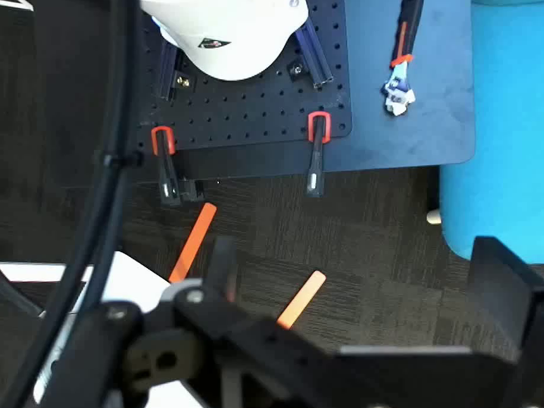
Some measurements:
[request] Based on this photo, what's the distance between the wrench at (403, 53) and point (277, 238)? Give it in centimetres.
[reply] Somewhere around 111.3cm.
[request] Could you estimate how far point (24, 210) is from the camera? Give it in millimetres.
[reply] 1761mm.
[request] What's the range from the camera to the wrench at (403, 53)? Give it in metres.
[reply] Roughly 0.504m.
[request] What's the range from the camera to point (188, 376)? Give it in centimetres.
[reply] 11.5cm.
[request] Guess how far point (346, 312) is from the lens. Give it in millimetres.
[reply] 1547mm.
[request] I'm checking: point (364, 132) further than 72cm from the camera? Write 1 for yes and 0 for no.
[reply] 0
